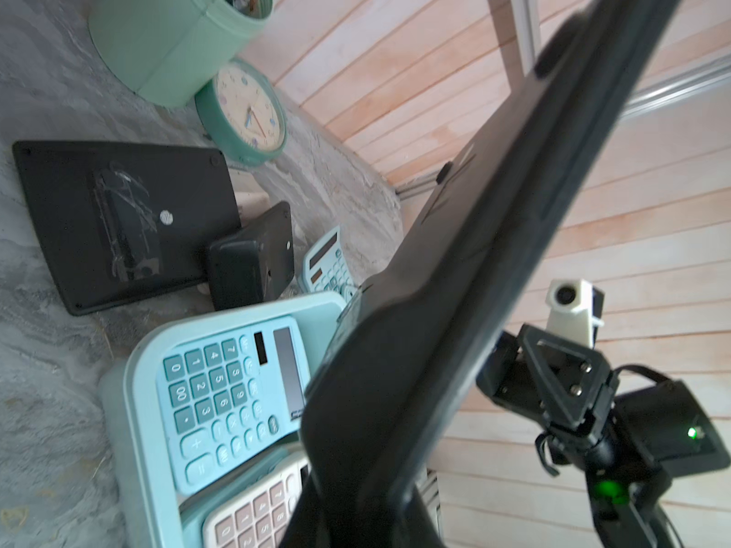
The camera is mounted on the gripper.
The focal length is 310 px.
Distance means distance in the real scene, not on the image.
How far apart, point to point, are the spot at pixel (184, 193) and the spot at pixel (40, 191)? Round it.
Around 4in.
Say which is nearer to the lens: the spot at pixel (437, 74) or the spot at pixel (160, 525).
Going with the spot at pixel (160, 525).
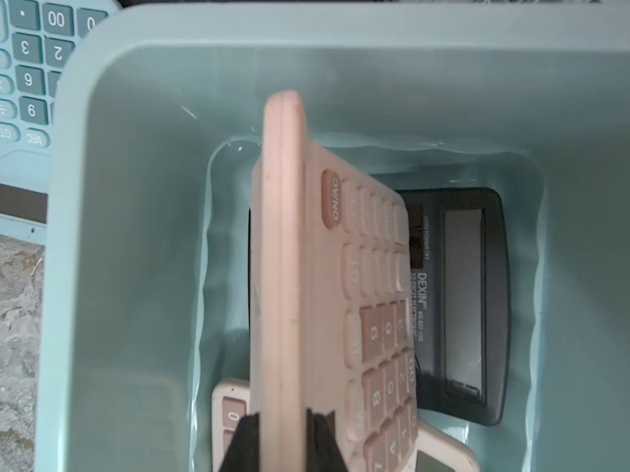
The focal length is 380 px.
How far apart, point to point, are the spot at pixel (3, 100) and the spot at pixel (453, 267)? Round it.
Around 11in.
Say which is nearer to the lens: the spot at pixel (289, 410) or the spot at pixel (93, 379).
Going with the spot at pixel (289, 410).
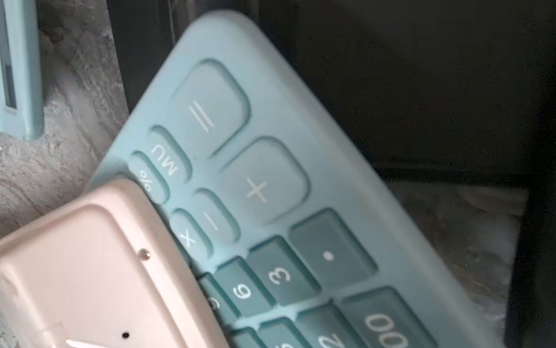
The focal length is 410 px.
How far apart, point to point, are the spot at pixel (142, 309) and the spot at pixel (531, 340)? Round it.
Around 4in.
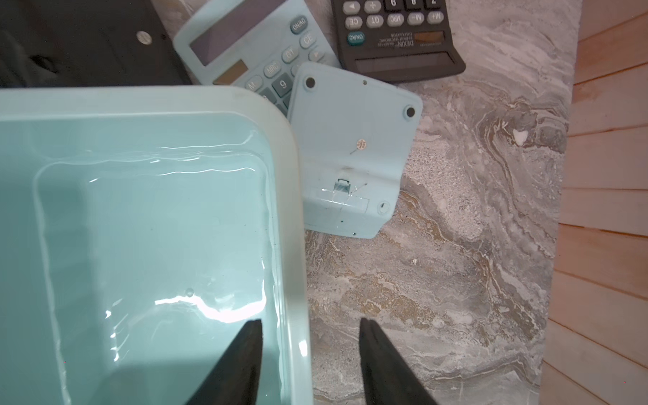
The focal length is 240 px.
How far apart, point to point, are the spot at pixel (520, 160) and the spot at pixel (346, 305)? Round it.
Around 11in.
